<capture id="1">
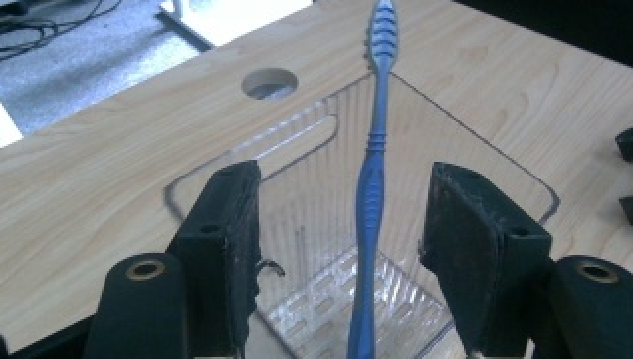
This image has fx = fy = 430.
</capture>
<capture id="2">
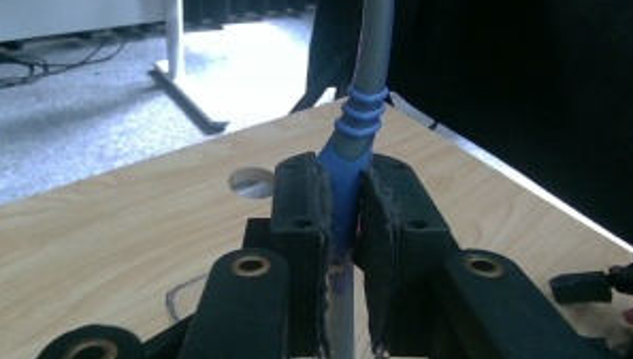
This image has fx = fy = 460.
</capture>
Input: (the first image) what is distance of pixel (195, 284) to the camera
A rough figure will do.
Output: approx. 7 cm
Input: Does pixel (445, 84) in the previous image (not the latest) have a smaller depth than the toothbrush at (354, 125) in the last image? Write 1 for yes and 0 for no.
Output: 0
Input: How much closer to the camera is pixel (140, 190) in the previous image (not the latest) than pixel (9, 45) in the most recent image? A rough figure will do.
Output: 141 cm
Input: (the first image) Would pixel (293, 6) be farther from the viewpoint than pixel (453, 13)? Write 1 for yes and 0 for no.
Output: 1
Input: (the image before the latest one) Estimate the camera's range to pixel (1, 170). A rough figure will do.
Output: approx. 30 cm
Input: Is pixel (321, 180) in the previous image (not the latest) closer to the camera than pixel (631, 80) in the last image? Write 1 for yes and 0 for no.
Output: 1
